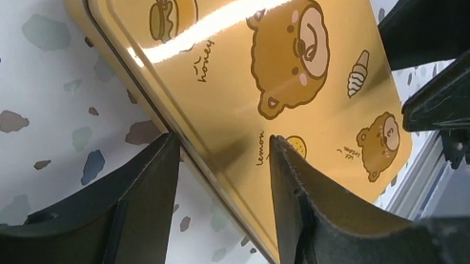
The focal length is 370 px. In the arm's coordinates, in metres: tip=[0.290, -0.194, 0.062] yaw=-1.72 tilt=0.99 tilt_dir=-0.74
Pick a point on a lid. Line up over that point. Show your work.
Lid: at (238, 19)
Where the gripper would land: (223, 141)
Offset right in the image ≈ 0.003 m
Offset up in the image ≈ 0.048 m
Image right, in the arm's axes = (cos(yaw), sin(yaw)) = (cos(-1.72), sin(-1.72)) = (-0.149, -0.989)
Image up, in the arm's axes = (-sin(yaw), cos(yaw)) = (0.989, -0.149)
Move = offset right × image right + offset up × image up = 0.003 × (-0.149, -0.989) + 0.048 × (0.989, -0.149) = (0.047, -0.010) m
Target = tip + move = (0.290, -0.194) + (0.047, -0.010) = (0.337, -0.204) m
Length of the move = √(0.047² + (-0.010)²) = 0.048 m
Lined up already (within 0.02 m)? 0.048 ≥ 0.02, so no
